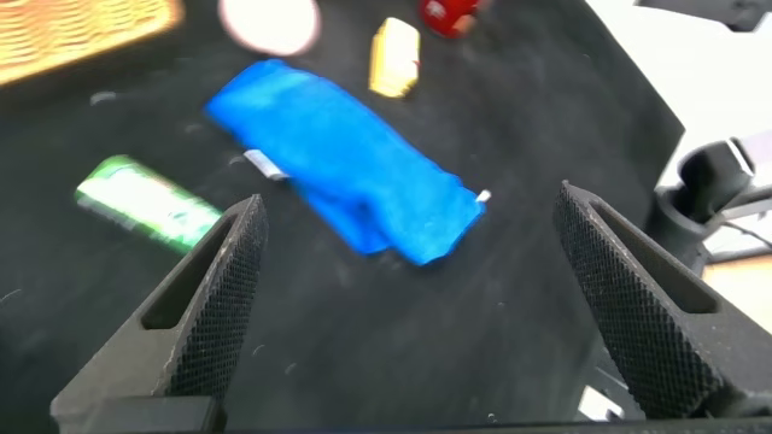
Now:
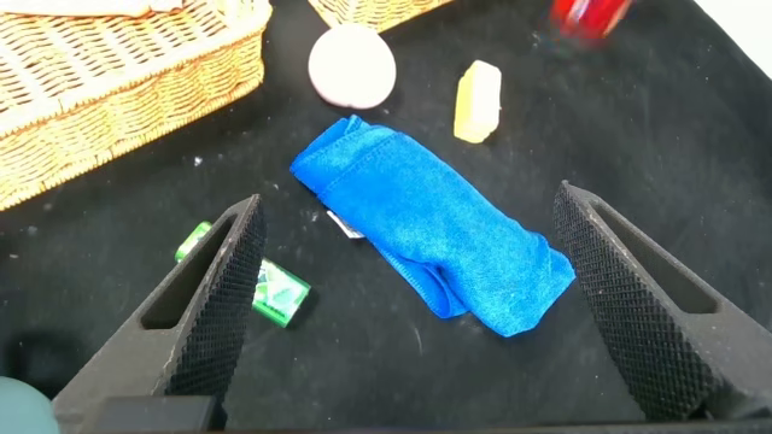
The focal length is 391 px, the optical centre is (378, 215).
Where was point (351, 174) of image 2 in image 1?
[273, 115]
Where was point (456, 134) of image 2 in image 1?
[372, 87]
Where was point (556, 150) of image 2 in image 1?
[466, 108]
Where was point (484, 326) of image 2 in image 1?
[403, 258]
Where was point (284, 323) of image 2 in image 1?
hidden
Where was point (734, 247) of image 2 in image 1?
[607, 197]
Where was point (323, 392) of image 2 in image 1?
[250, 328]
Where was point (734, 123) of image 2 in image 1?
[607, 95]
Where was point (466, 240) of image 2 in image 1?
[388, 180]
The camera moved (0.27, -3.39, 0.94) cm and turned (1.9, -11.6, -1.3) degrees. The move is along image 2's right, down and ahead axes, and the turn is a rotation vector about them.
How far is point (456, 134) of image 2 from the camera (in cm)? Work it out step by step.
Match in image 1: (372, 87)
Lens distortion: small
With the camera's turn undone = (372, 87) rotated by (-1.9, 11.6, 1.3) degrees = (454, 100)
Shift in y = 100 - 134 = -34 px
Pixels from centre = 100 - 215 = -115 px
Depth = (focal length × move down - pixels from centre × move ahead) / shift = (391 × (-3.39) - (-115) × 0.94) / (-34) = (-1325.49 - (-108.1)) / (-34) = -1217.39 / (-34) = 35.8 cm
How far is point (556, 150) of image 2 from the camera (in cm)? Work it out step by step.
Match in image 1: (466, 108)
Lens distortion: small
With the camera's turn undone = (466, 108) rotated by (-1.9, 11.6, 1.3) degrees = (556, 118)
Shift in y = 118 - 150 = -32 px
Pixels from centre = 118 - 215 = -97 px
Depth = (focal length × move down - pixels from centre × move ahead) / shift = (391 × (-3.39) - (-97) × 0.94) / (-32) = (-1325.49 - (-91.18)) / (-32) = -1234.31 / (-32) = 38.6 cm
